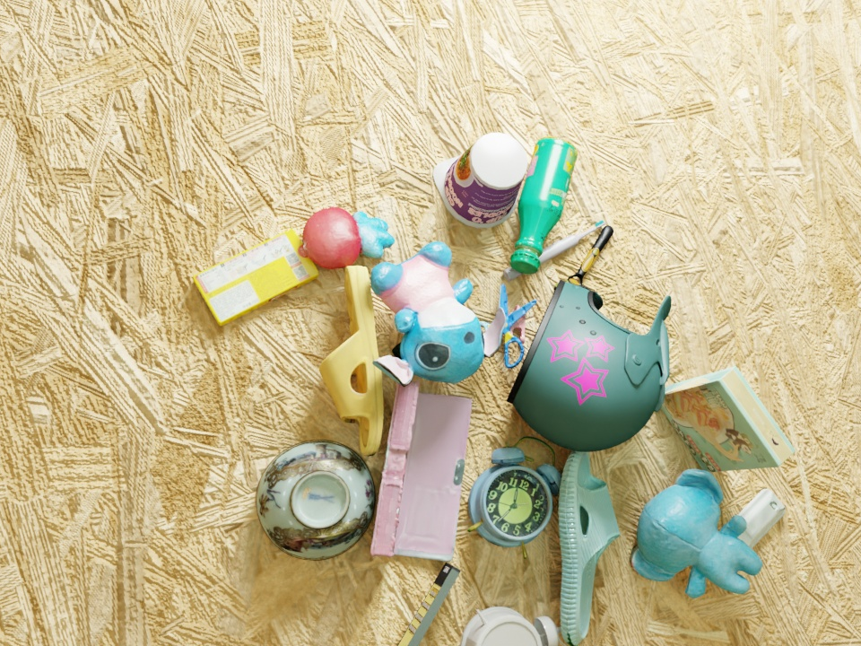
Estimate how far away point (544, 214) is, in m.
1.201
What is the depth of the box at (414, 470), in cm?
110.9
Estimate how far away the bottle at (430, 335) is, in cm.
117.8
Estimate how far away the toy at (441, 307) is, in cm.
110.9
